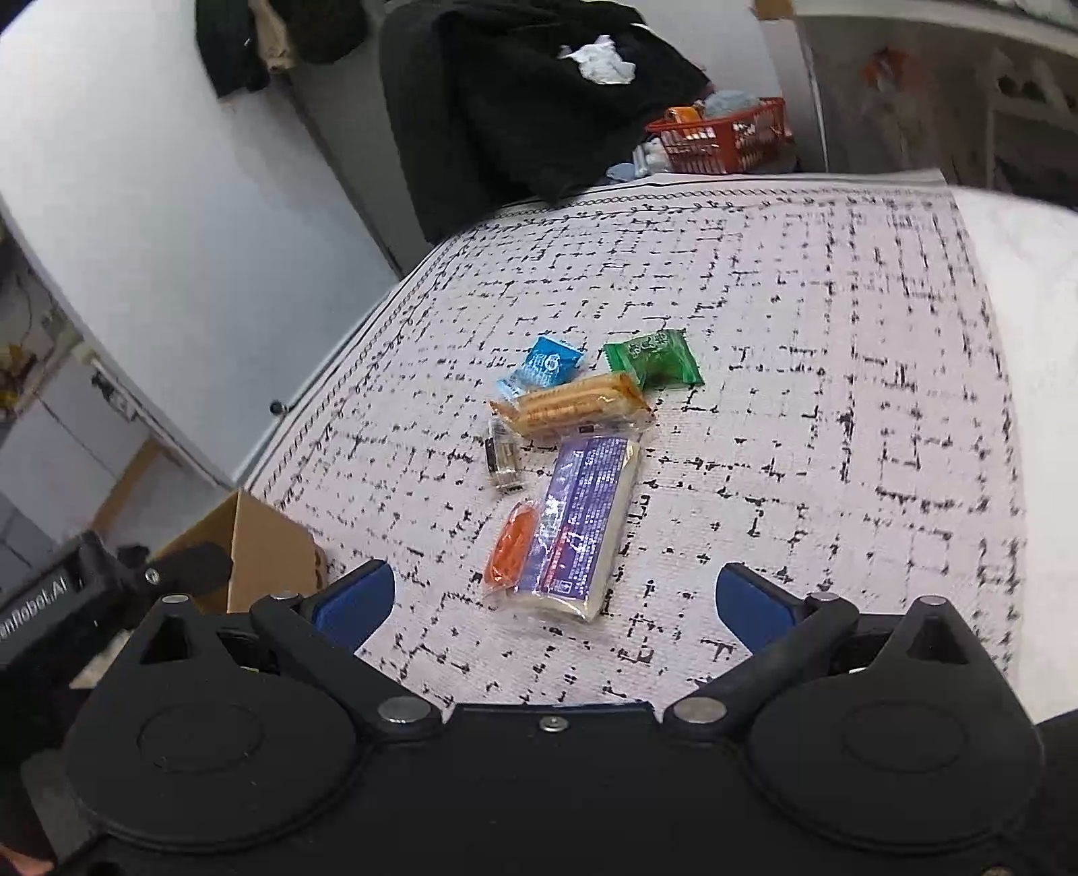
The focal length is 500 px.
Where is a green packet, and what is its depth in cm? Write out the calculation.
Location: (652, 359)
Endpoints: (645, 335), (658, 388)
Size in the image = √((658 − 645)² + (388 − 335)²) = 55 px
Physical size ≈ 3.7 cm
Depth = focal length × physical size / size in the image = 500 × 3.7 / 55 = 33.6 cm
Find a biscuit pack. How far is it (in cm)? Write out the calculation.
Location: (573, 405)
Endpoints: (505, 424), (644, 394)
Size in the image = √((644 − 505)² + (424 − 394)²) = 142 px
Physical size ≈ 9.1 cm
Depth = focal length × physical size / size in the image = 500 × 9.1 / 142 = 32.0 cm
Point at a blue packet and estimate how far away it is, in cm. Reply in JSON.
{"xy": [548, 364], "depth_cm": 36.5}
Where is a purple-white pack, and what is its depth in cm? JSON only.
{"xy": [587, 526], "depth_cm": 25.2}
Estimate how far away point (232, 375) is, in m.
1.20
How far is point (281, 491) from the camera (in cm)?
44.3
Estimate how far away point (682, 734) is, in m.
0.05
